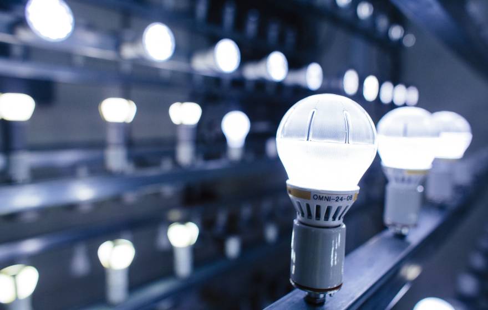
### Is the light bulb at (323,182) in excess of 0.6 m from the lens? (Y/N)
N

### Checking: how far is the blurred light bulb at (117,110) from my camera right now?
Looks like 0.648 m.

### Give me the range from the camera to the bulb glass dome at (326,143).
Around 0.250 m.

### Please tell me the depth of the point at (47,90) as seen from the camera.
I'd estimate 0.902 m.

### Between the point at (311,231) and the point at (162,178), how much farther out is the latter?
It's 0.439 m deeper.

